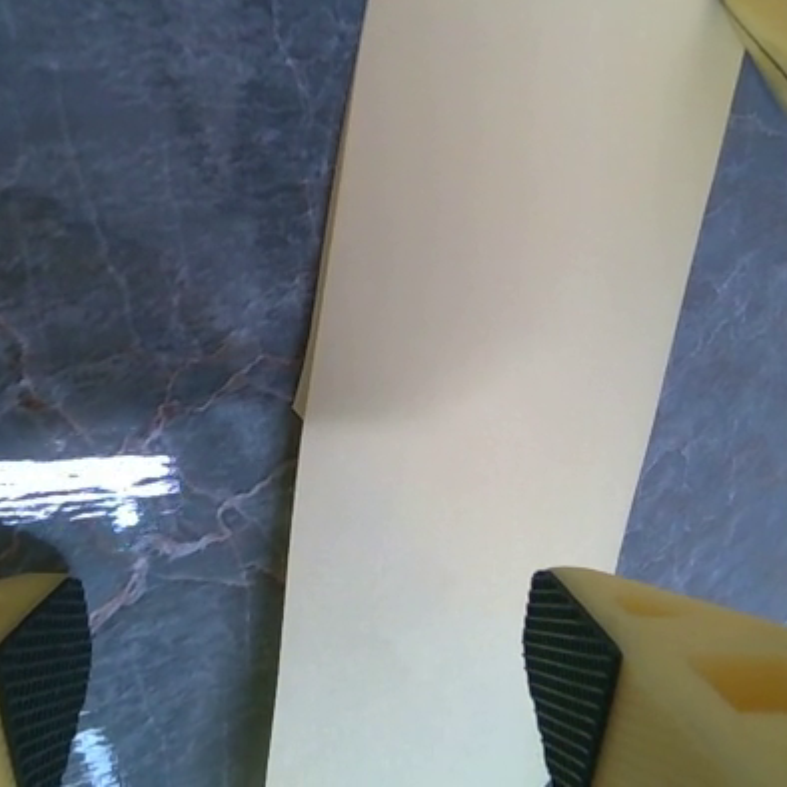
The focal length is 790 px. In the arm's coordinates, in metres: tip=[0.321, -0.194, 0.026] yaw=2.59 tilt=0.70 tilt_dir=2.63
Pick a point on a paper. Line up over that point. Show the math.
Paper: pixel (550, 58)
Going straight down, the gripper lands at: (228, 533)
Error right in the picture ~ 0.059 m
Error up in the picture ~ 0.055 m
Picture right, in the arm's axes = (cos(yaw), sin(yaw)) = (cos(2.59), sin(2.59)) = (-0.852, 0.524)
Picture up, in the arm's axes = (-sin(yaw), cos(yaw)) = (-0.524, -0.852)
Move = error right * picture right + error up * picture up = 0.059 * (-0.852, 0.524) + 0.055 * (-0.524, -0.852) = (-0.079, -0.016) m
Goal = tip + move = (0.321, -0.194) + (-0.079, -0.016) = (0.242, -0.210) m
Length of the move = sqrt((-0.079)**2 + (-0.016)**2) = 0.081 m
Lined up before moving (within 0.02 m)? 0.081 >= 0.02, so no
